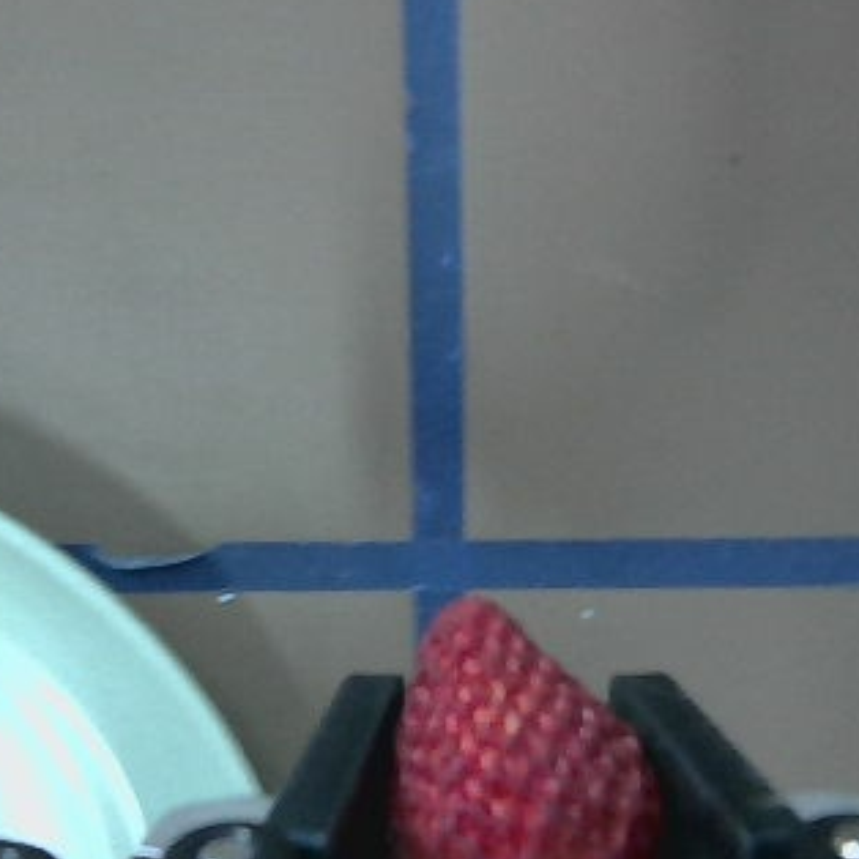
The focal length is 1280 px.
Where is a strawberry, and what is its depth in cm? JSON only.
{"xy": [526, 786], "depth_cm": 13.2}
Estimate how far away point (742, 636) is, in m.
0.244
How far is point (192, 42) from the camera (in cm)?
22.1
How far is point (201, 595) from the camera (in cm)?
24.0
